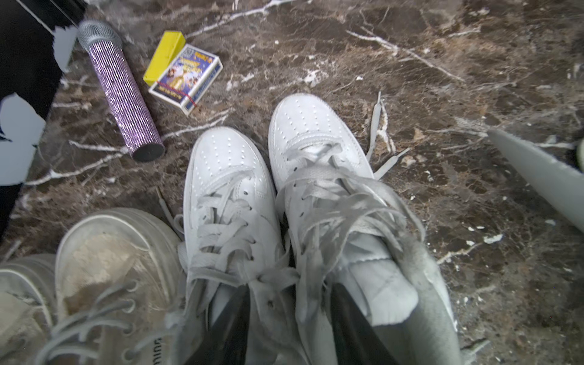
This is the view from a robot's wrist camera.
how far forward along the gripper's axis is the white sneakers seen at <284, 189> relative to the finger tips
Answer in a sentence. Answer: In the gripper's forward direction, the gap from the tips to the white sneakers seen at <284, 189> measures 0.070 m.
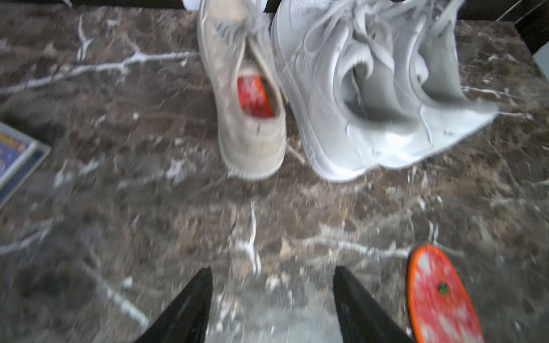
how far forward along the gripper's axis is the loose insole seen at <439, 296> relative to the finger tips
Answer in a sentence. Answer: In the gripper's forward direction, the gap from the tips to the loose insole seen at <439, 296> measures 0.074 m.
